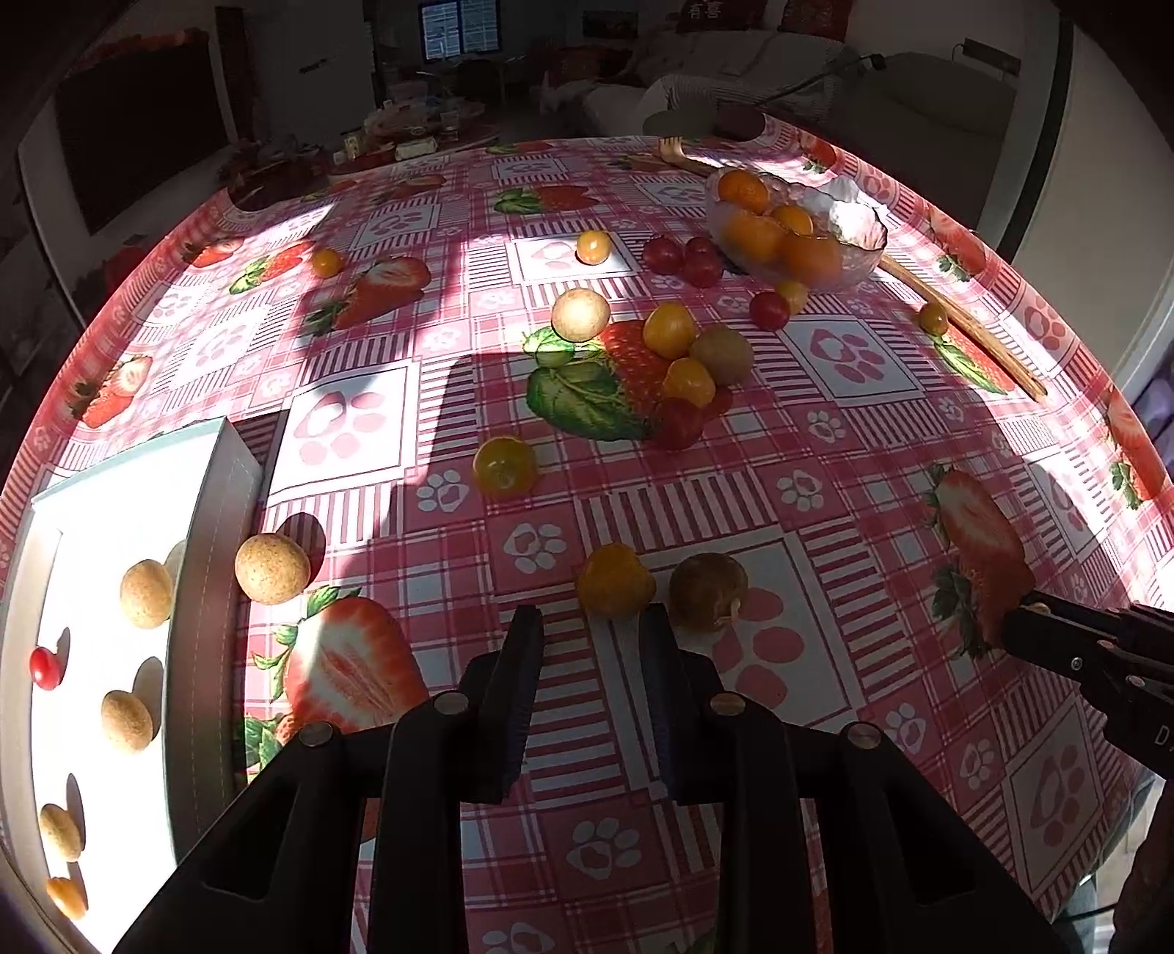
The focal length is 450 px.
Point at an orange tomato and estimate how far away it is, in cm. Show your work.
Location: (615, 580)
Endpoints: (582, 609), (642, 562)
Apparent span = sqrt((642 - 582)^2 + (609 - 562)^2) = 76 px
True span: about 2.1 cm
Distance = focal length * true span / apparent span = 450 * 2.1 / 76 = 12.4 cm
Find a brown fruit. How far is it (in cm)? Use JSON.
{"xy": [709, 591], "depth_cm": 11.6}
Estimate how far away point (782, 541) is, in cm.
14.3
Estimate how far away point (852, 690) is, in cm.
11.4
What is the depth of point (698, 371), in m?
0.162
